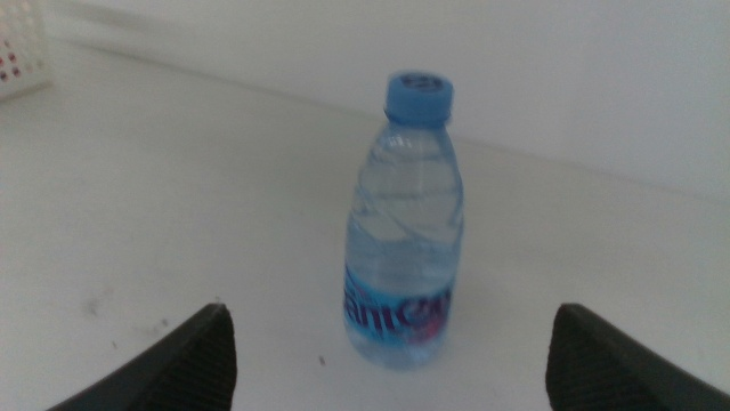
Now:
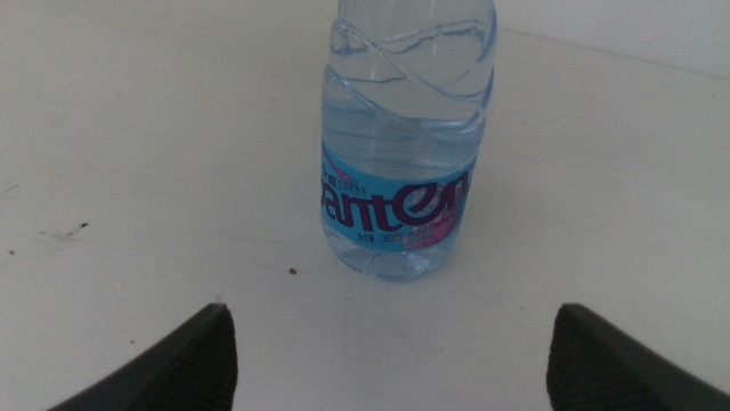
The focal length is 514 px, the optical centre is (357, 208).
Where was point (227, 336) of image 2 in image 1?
on the gripper
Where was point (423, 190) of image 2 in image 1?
[417, 301]
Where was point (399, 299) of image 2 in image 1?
[402, 383]
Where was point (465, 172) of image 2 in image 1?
[447, 289]
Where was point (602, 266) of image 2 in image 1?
hidden
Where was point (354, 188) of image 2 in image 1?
[368, 299]
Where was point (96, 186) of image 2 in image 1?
[171, 291]
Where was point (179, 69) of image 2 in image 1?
[228, 189]
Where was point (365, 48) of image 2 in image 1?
[377, 211]
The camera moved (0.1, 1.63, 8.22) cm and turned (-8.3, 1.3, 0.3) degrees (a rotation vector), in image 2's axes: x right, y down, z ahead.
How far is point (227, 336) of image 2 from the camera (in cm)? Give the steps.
Same point in image 1: it moves with the camera, so can't triangulate
Depth by eye ≈ 11.3 cm
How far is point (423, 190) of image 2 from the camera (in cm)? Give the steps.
Same point in image 1: (417, 301)
Lens distortion: small
Without the rotation = (417, 301) rotated by (8.3, -1.3, -0.3) degrees = (405, 225)
Shift in y = 225 − 190 = 35 px
Pixels from centre = 225 − 208 = 17 px
Depth = (focal length × move down − pixels from centre × move ahead) / shift = (514 × 1.63 − 17 × 8.22) / 35 = (837.82 − 139.74) / 35 = 698.08 / 35 = 19.9 cm
